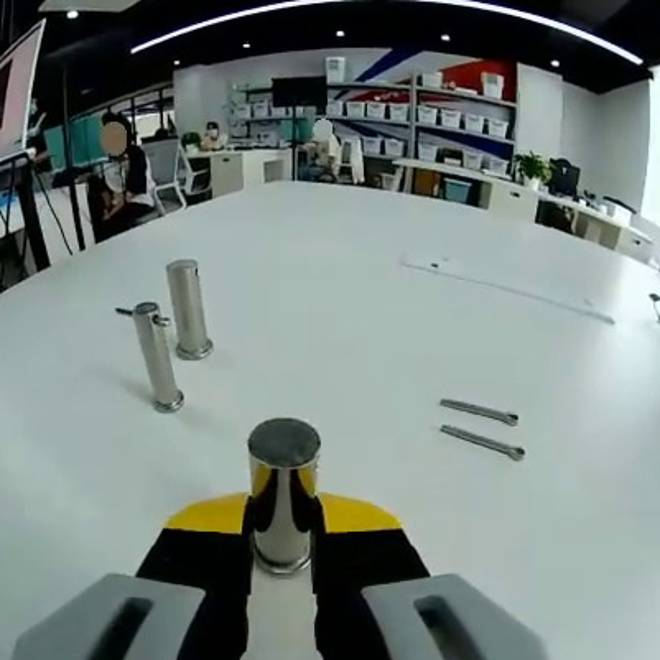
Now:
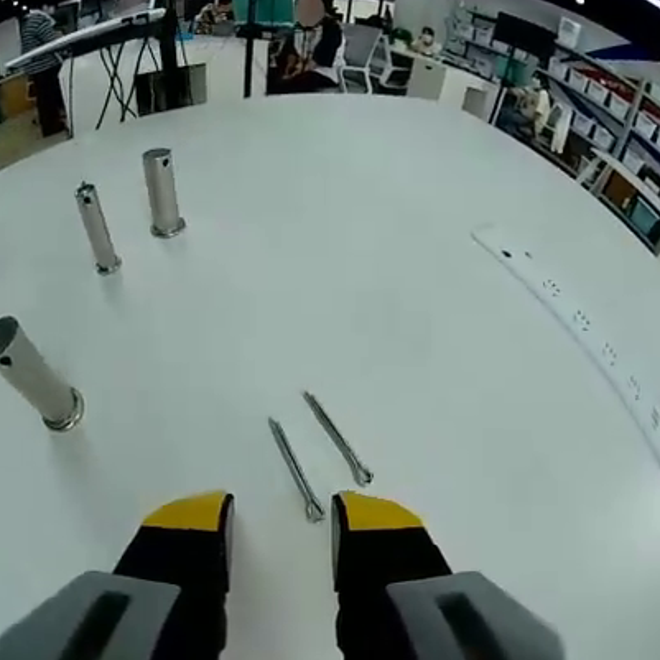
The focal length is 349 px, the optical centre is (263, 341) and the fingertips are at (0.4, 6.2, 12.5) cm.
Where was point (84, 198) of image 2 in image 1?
[151, 318]
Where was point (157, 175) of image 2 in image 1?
[186, 287]
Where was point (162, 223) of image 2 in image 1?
[192, 342]
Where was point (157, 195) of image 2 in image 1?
[186, 310]
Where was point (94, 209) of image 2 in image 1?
[158, 332]
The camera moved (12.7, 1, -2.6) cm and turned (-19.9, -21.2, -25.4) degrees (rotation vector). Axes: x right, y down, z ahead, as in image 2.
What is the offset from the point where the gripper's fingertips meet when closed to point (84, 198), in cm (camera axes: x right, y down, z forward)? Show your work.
In image 1: (151, 318)
Lens distortion: too large to triangulate
Estimated depth ≈ 17.1 cm
Right of the camera ≈ -10.4 cm
Down from the camera ≈ -8.3 cm
Offset = (right, down, depth) − fingertips = (-10.4, -8.3, 17.1) − (0.4, 6.2, 12.5) = (-10.8, -14.5, 4.6) cm
Would the fingertips close on that exact spot? no
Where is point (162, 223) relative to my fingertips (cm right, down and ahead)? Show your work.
In image 1: (192, 342)
Lens distortion: small
Without the rotation = (192, 342) rotated by (19.9, 21.2, 25.4) degrees = (355, 215)
Parallax in x = 355 − 162 = 193 px
Pixels from centre = 355 − 263 = 92 px
Depth = (focal length × move right − pixels from centre × move ahead) / parallax = (349 × 12.7 − 92 × (-2.6)) / 193 = (4432.3 − (-239.2)) / 193 = 4671.5 / 193 = 24.2 cm
Right of the camera ≈ -7.5 cm
Down from the camera ≈ -8.9 cm
Offset = (right, down, depth) − fingertips = (-7.5, -8.9, 24.2) − (0.4, 6.2, 12.5) = (-7.9, -15.1, 11.7) cm
Would the fingertips close on that exact spot? no
